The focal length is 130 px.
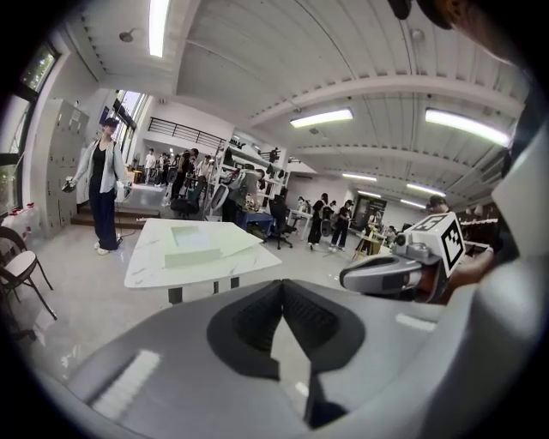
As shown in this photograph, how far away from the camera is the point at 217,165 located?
102.56 inches

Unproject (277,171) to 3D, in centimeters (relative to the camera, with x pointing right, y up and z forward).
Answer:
(2.9, 132.9, 354.2)

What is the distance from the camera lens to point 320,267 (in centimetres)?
236.8

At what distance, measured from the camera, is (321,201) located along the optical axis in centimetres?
330.1

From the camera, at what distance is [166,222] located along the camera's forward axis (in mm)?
761

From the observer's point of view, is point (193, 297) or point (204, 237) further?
point (193, 297)

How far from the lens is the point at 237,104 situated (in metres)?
2.27

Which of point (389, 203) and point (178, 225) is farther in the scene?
point (389, 203)

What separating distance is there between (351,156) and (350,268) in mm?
4402

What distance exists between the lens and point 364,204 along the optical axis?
5.36 m

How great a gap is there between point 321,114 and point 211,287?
2.82 meters

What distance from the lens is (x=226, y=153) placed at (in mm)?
2397

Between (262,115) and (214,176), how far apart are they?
5.927ft

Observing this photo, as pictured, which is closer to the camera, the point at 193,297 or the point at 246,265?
the point at 246,265

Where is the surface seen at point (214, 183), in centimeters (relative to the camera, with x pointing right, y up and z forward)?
(-141.0, 76.4, 269.9)

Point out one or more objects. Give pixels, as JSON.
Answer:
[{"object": "box", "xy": [200, 248]}]

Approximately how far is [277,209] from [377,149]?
2844 mm

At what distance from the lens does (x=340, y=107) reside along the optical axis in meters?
1.69
